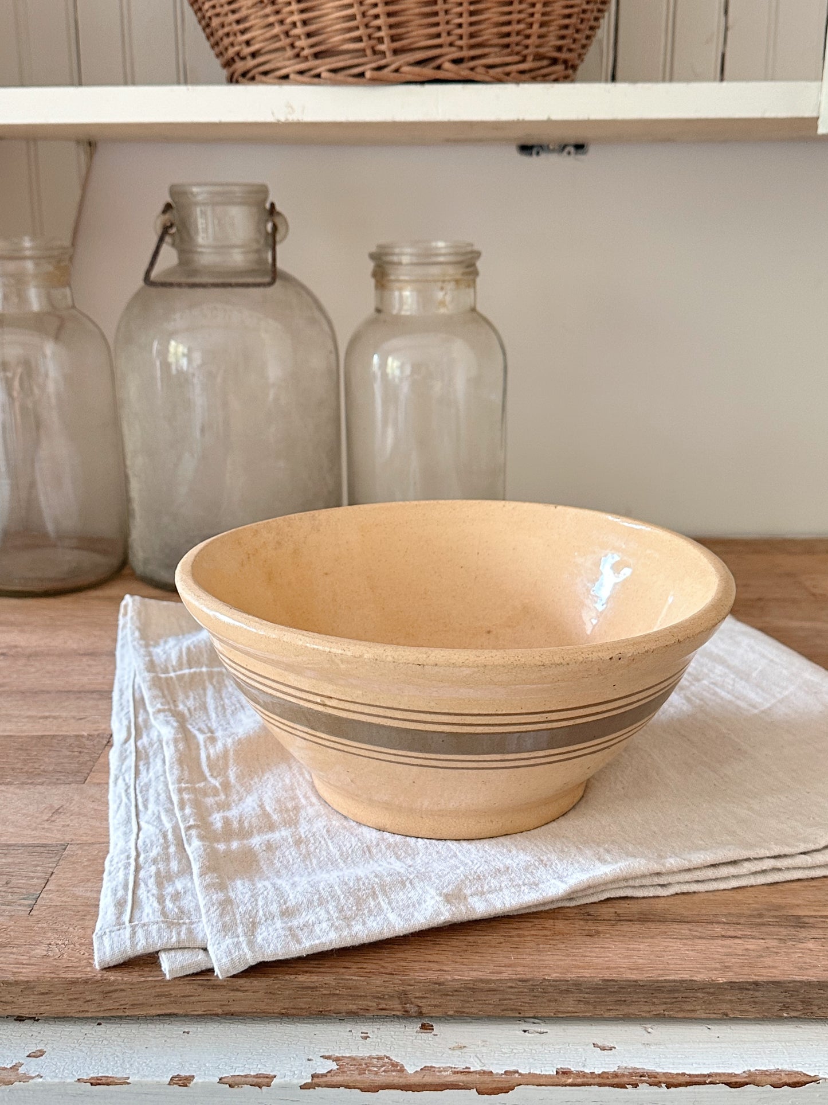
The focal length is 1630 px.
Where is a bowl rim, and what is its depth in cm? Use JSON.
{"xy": [445, 654], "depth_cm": 66.6}
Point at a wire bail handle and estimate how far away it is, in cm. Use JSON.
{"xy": [170, 230], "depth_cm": 112.5}
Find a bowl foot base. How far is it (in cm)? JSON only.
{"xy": [448, 817], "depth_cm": 74.8}
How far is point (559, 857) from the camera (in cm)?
74.0
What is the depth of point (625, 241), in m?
1.252
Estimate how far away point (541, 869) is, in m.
0.730
